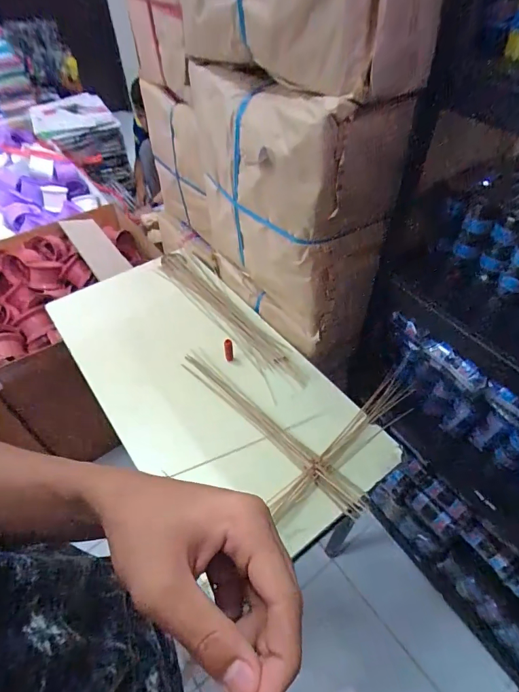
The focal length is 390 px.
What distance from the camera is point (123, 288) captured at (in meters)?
1.028

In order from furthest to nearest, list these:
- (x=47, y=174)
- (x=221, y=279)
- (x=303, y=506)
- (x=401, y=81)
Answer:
1. (x=47, y=174)
2. (x=221, y=279)
3. (x=303, y=506)
4. (x=401, y=81)

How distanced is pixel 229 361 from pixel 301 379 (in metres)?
0.157

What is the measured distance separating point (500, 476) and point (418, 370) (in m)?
0.280

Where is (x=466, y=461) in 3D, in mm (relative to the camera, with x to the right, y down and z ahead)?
(474, 264, 900)

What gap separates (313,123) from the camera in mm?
514

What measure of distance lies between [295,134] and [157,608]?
1.831 feet

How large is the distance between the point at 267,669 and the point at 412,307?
0.752 m

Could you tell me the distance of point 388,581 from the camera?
1.240 metres

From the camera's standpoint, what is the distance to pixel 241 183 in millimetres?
704

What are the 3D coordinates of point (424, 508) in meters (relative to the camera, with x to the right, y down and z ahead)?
(0.429, 0.422, 1.019)

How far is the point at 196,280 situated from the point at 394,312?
50.1cm

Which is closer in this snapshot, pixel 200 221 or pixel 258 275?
pixel 258 275

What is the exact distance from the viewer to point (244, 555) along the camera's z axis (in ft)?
0.663

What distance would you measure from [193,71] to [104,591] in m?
0.823

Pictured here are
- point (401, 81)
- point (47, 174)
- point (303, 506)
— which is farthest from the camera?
point (47, 174)

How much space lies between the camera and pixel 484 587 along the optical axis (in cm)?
103.7

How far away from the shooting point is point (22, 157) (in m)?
1.906

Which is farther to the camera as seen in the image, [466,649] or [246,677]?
[466,649]

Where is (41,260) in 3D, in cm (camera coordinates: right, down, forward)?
(-74.8, -29.3, 134.8)

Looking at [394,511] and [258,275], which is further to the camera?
[394,511]

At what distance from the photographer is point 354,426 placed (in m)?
0.722

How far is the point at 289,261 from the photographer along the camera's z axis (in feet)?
2.270
